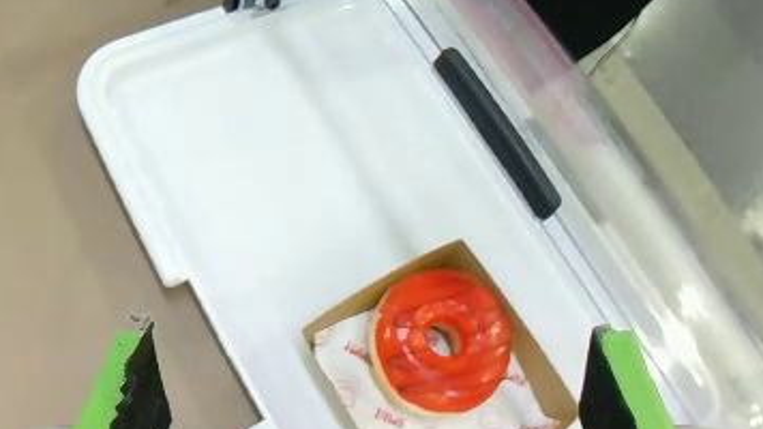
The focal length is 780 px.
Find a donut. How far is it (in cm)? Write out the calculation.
Pixel: (438, 303)
Endpoints: (441, 269), (441, 412)
Size in pixels = 412 - 269 = 143 px
Real size ≈ 9.1 cm
Distance = focal length * real size / size in pixels = 780 * 9.1 / 143 = 49.6 cm
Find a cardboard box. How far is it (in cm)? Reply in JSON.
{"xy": [558, 404], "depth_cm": 47.5}
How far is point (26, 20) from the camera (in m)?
0.552
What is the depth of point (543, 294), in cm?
53.2
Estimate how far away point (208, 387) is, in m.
0.454
